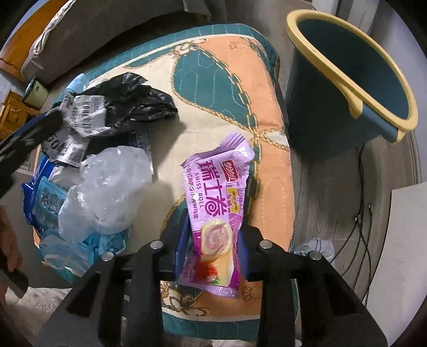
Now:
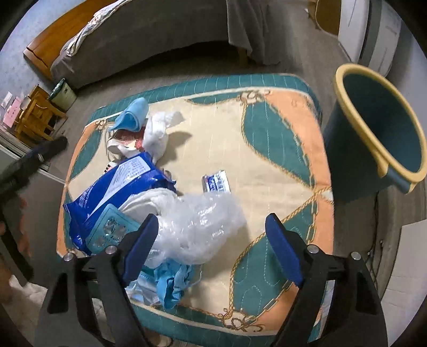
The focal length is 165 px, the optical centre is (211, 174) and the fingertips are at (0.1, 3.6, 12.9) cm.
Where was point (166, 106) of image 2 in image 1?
[106, 77]
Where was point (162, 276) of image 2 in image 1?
[91, 246]
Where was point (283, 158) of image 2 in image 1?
[213, 99]
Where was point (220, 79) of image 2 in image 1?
[156, 40]
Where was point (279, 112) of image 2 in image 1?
[213, 56]
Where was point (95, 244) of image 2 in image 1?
[39, 217]
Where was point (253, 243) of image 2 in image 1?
[178, 203]
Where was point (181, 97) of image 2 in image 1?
[120, 65]
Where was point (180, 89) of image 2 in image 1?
[120, 59]
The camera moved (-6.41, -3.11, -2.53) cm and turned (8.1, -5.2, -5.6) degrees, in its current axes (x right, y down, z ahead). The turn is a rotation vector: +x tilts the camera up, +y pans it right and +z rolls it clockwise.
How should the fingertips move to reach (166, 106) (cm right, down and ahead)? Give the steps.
In image 1: (106, 77)
Lens distortion: too large to triangulate
Estimated depth ≈ 26.4 cm
Right of the camera ≈ -8.0 cm
Down from the camera ≈ -12.1 cm
Offset = (right, down, depth) - fingertips = (-8.0, -12.1, 26.4) - (0.1, 3.6, 12.9) = (-8.1, -15.7, 13.5) cm
Would the fingertips close on that exact spot? no
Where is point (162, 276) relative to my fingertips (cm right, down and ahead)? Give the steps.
In image 1: (91, 246)
Lens distortion: too large to triangulate
Estimated depth ≈ 14.0 cm
Right of the camera ≈ -5.1 cm
Down from the camera ≈ 10.5 cm
Offset = (right, down, depth) - fingertips = (-5.1, 10.5, 14.0) - (0.1, 3.6, 12.9) = (-5.2, 6.9, 1.1) cm
Would the fingertips close on that exact spot? no
